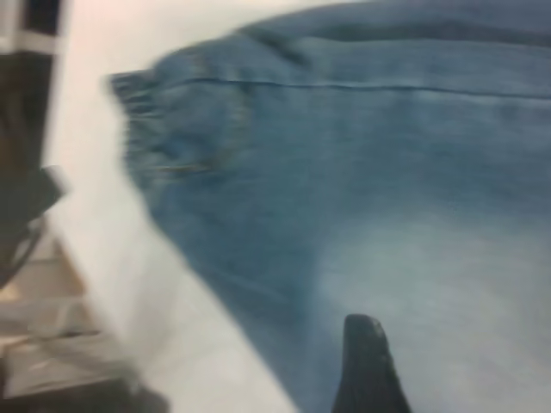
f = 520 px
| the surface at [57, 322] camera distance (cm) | 133.0 |
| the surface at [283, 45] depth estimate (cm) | 33.7 |
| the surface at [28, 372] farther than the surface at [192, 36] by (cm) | 58.4 |
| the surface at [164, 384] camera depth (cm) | 49.8 |
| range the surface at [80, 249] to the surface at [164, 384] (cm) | 25.1 |
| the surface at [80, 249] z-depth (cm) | 67.1 |
